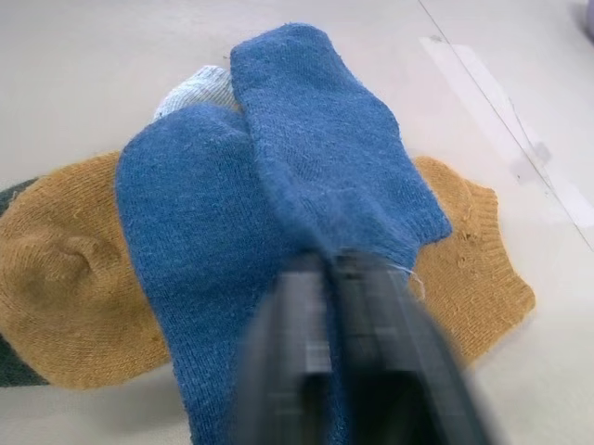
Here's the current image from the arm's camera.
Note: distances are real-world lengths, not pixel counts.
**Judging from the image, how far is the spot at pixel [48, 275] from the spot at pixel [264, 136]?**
7.4 centimeters.

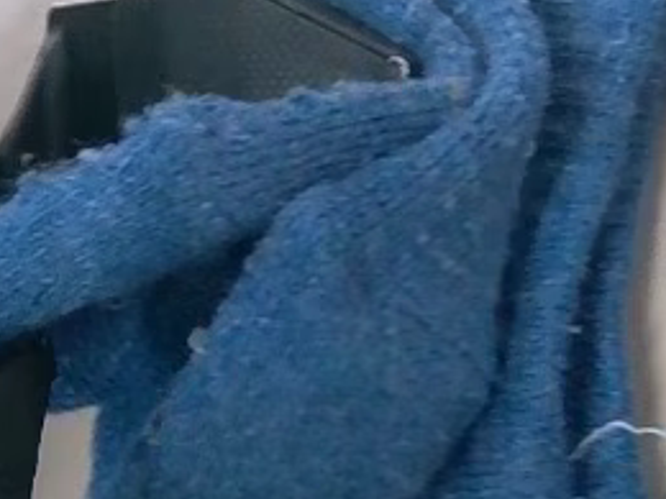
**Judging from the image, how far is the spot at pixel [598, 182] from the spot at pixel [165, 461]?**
5.6 centimeters.

